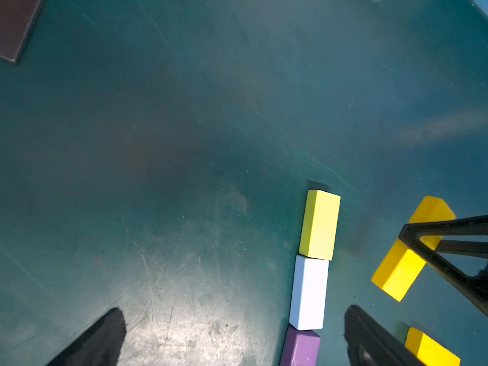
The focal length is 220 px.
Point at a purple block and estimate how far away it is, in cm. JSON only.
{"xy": [300, 351], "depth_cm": 19.6}
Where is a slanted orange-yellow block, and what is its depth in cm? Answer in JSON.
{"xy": [401, 266], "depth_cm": 18.5}
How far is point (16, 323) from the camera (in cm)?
13.8
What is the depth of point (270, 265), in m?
0.204
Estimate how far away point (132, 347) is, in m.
0.161
